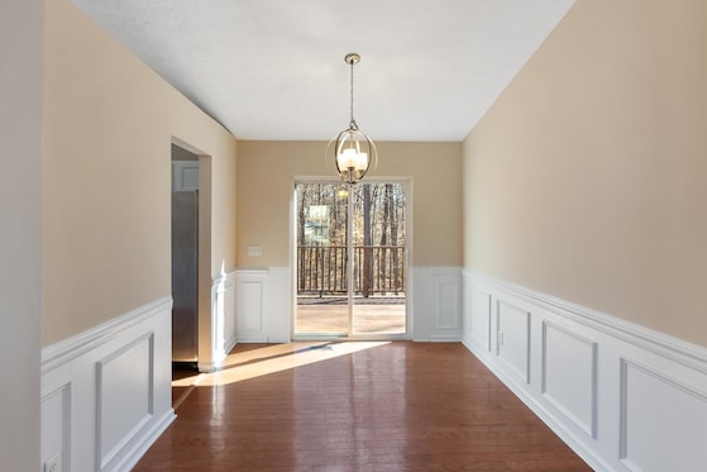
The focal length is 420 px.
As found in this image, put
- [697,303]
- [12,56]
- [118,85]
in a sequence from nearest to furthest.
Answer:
[12,56] < [697,303] < [118,85]

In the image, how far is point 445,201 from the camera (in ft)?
16.6

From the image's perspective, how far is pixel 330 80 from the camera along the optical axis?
363 cm

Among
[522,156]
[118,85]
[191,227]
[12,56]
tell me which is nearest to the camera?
[12,56]

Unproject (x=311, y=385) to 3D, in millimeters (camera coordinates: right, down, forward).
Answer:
(-363, 1293, 3652)

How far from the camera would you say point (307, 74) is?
11.5ft

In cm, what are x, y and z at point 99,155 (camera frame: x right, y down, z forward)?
(-131, -42, 212)

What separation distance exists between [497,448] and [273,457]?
54.7 inches

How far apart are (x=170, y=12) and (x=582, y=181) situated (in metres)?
2.79

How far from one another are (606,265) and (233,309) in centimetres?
386

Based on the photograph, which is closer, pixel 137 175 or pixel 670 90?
pixel 670 90

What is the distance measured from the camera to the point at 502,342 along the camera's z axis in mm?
3837

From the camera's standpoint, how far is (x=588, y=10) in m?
2.40

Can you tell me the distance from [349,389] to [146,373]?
63.7 inches

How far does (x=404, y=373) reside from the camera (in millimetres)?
3953

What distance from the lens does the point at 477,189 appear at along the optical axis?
14.8 feet

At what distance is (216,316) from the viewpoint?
419 centimetres

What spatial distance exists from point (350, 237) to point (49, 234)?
3629mm

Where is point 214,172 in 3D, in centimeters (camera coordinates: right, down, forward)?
(-138, -63, 409)

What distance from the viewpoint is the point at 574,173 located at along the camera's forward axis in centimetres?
260

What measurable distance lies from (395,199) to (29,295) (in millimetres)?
4631

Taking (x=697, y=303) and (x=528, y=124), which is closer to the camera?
(x=697, y=303)

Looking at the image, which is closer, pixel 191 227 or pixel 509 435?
pixel 509 435
